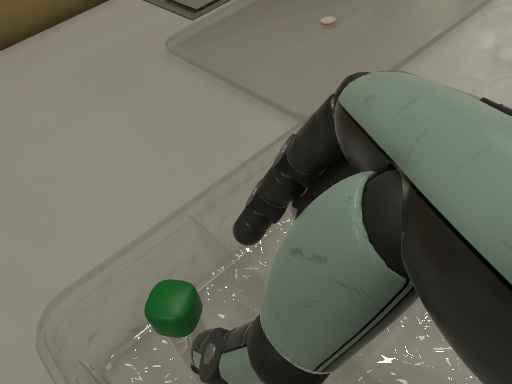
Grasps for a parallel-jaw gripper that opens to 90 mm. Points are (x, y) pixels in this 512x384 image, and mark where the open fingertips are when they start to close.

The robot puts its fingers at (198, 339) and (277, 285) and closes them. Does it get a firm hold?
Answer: No

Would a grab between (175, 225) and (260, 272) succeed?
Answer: No

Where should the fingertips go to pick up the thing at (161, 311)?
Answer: [[144, 358], [229, 305]]

